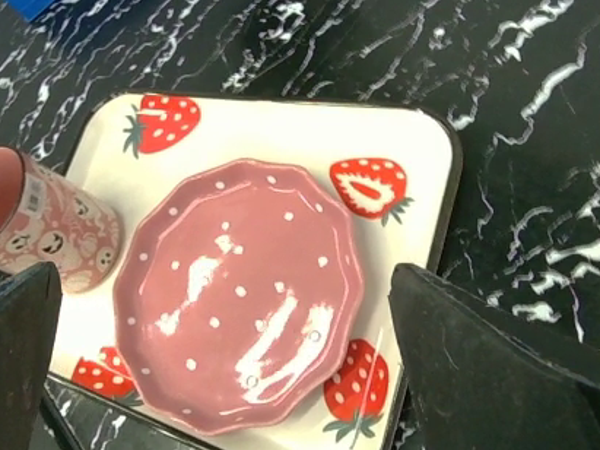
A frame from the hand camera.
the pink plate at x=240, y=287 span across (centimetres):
19
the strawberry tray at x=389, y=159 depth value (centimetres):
41
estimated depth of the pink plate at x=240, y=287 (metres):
0.41
